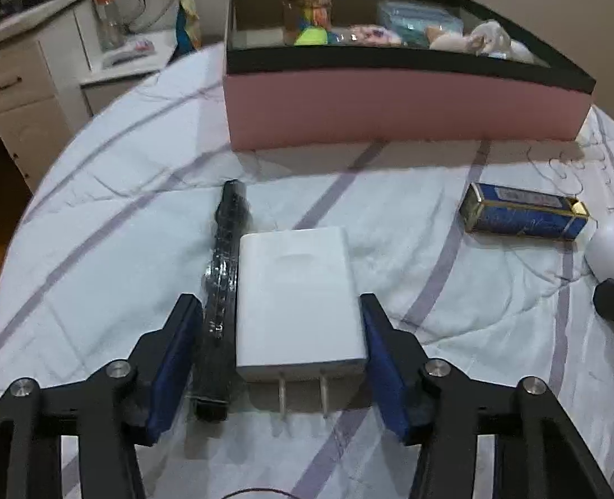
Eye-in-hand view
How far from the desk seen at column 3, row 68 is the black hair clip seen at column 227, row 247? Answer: approx. 39.8 inches
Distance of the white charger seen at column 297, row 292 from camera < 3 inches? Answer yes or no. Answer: no
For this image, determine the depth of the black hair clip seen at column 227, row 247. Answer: approx. 4.8 inches
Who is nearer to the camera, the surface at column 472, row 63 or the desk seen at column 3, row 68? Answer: the surface at column 472, row 63
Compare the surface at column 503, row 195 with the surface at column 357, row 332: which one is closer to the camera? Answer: the surface at column 357, row 332
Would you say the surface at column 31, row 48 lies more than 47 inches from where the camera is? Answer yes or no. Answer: no
